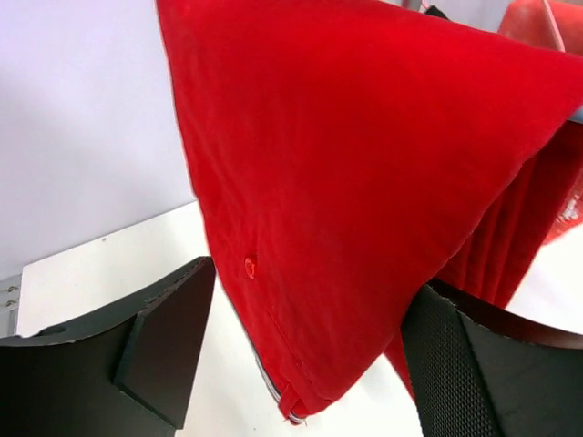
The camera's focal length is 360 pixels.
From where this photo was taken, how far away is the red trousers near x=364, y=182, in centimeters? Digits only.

11.0

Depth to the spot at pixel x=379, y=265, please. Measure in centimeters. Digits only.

11.3

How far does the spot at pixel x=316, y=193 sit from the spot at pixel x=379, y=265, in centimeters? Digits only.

3.2

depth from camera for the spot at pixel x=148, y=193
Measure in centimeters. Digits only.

60.0

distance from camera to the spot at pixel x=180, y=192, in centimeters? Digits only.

62.7

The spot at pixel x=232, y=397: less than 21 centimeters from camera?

No.

